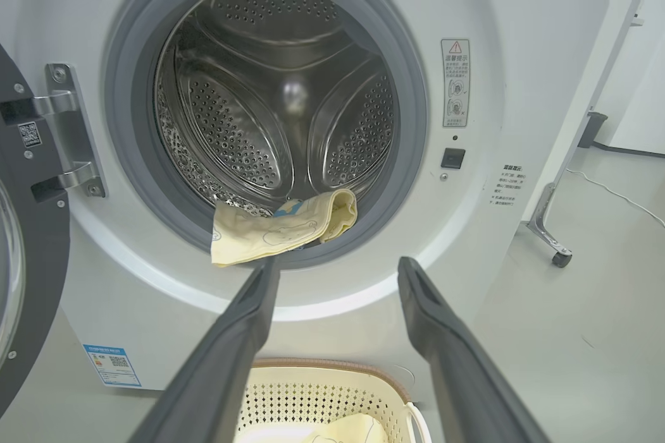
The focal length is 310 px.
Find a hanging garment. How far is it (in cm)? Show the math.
Position in the image: (280, 228)
Endpoints: (212, 234), (356, 220)
Size in pixels = √((356 - 212)² + (234 - 220)²) = 145 px
Real size ≈ 18.1 cm
Distance = focal length · real size / size in pixels = 310 · 18.1 / 145 = 38.7 cm
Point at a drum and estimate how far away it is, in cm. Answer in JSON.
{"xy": [274, 114], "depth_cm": 41.7}
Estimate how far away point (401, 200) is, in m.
0.36
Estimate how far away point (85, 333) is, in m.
0.45
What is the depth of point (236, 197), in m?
0.46
